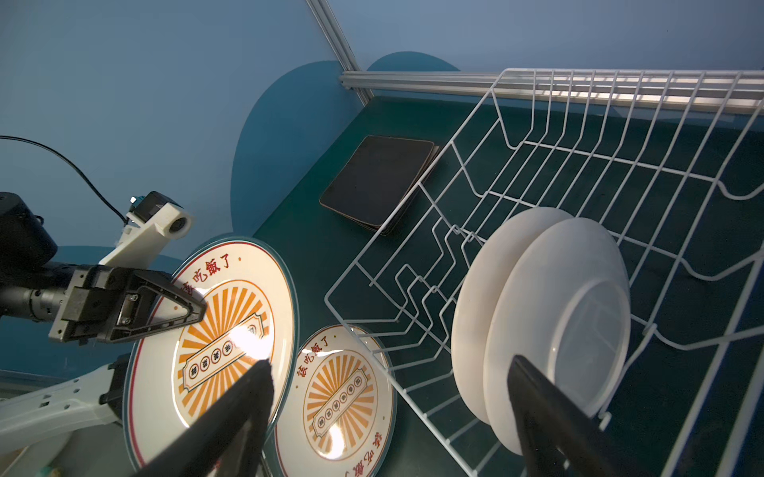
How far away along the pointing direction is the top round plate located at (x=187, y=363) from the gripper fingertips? 11.1cm ahead.
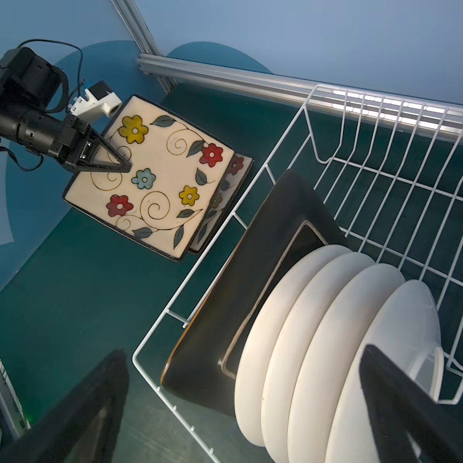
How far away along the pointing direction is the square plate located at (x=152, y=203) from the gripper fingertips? 33.0cm ahead.
